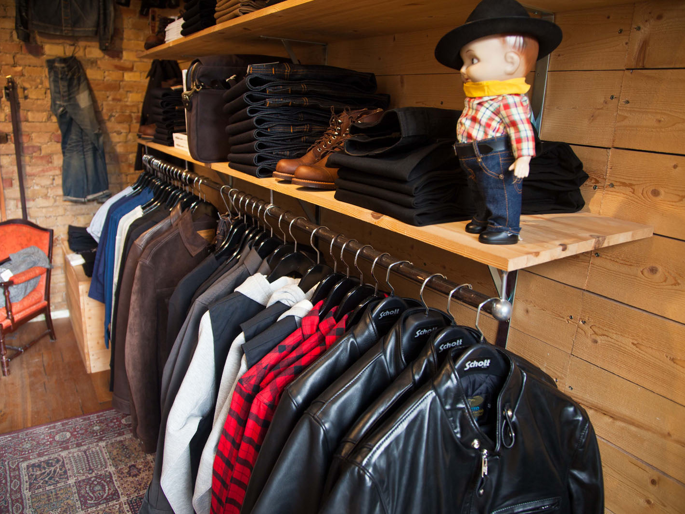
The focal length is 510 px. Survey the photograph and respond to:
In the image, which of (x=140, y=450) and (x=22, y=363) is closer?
(x=140, y=450)

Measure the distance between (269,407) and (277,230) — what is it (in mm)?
1124

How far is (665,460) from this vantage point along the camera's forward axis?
97 cm

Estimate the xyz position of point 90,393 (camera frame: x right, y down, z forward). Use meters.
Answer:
(-1.40, 0.76, 2.79)

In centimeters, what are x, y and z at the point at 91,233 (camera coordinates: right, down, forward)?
(-148, -14, 295)

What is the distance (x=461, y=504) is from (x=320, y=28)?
126 centimetres

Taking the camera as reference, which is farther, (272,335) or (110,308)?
(110,308)

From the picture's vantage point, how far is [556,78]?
105 centimetres

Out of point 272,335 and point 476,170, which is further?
point 272,335

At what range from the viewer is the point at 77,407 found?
265cm

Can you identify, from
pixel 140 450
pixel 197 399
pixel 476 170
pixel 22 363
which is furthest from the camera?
pixel 22 363

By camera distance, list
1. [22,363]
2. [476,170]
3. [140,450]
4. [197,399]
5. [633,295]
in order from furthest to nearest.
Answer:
[22,363] → [140,450] → [197,399] → [633,295] → [476,170]

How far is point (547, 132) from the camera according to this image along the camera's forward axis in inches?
42.5

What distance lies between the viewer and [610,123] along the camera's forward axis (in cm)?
97

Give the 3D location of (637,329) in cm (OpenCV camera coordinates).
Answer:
(56, 14, 98)

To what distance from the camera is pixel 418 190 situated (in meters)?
0.91

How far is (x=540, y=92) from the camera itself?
3.52ft

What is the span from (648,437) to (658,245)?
1.23 ft

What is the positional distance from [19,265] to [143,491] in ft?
6.32

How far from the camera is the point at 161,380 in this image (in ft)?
5.78

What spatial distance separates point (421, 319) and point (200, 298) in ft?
2.22

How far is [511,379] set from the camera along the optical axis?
856 millimetres

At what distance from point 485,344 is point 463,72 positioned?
0.45 meters
